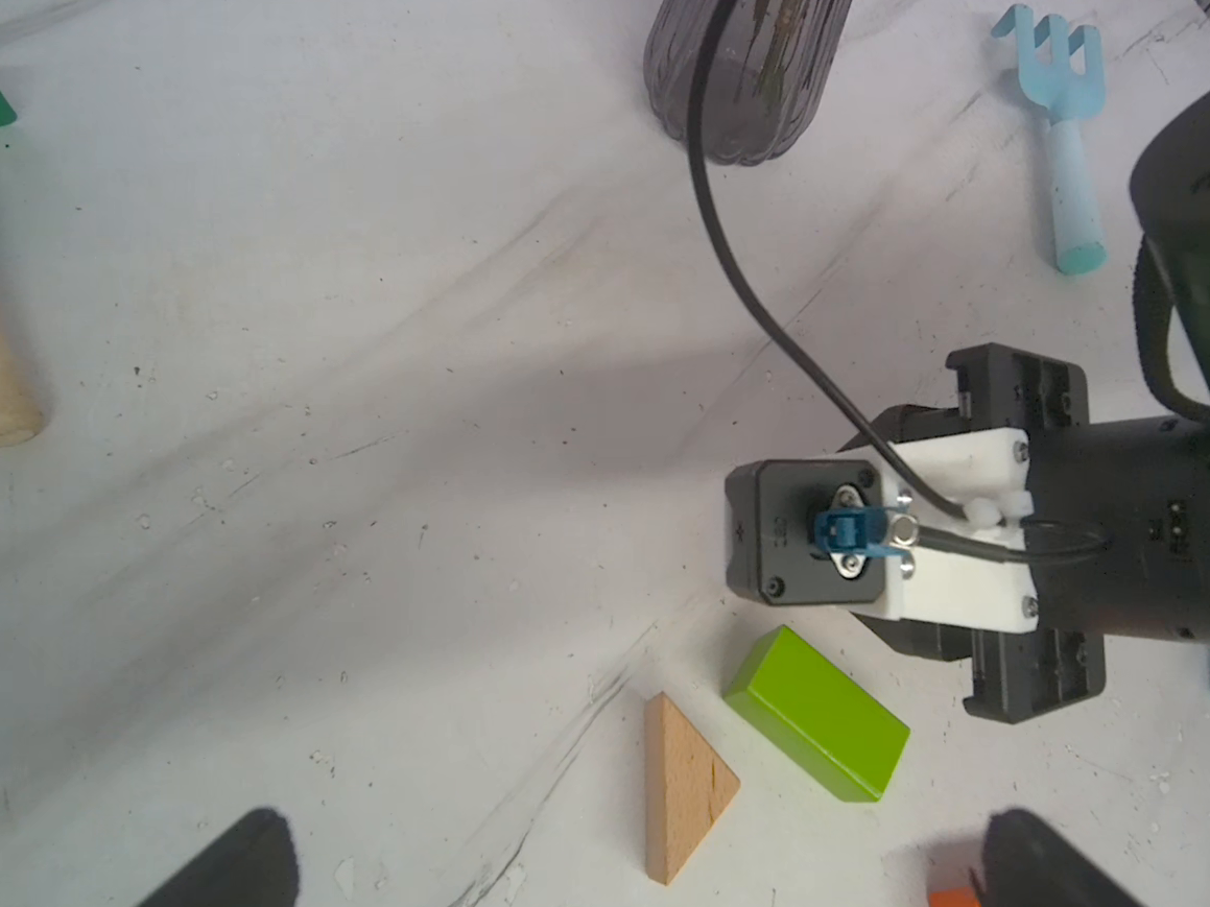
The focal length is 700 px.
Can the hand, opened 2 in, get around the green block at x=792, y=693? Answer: yes
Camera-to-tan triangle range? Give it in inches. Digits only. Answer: 9.6
